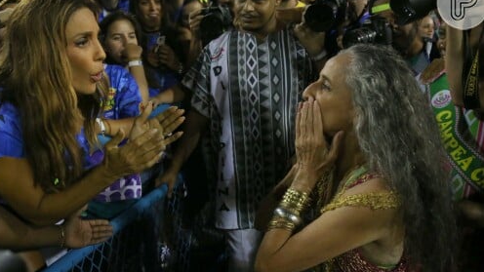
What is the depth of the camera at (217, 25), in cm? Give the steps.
Edges: (204, 8), (204, 46)
Physical size: about 19.3 cm
Size in pixels = 46 - 8 = 38 px
Focal length: about 510 px
Depth = focal length * physical size / size in pixels = 510 * 19.3 / 38 = 259.0 cm
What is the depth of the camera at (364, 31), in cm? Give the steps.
Edges: (343, 35), (392, 32)
Physical size: about 22.0 cm
Size in pixels = sqrt((392 - 343)^2 + (35 - 32)^2) = 49 px
Depth = focal length * physical size / size in pixels = 510 * 22.0 / 49 = 229.0 cm
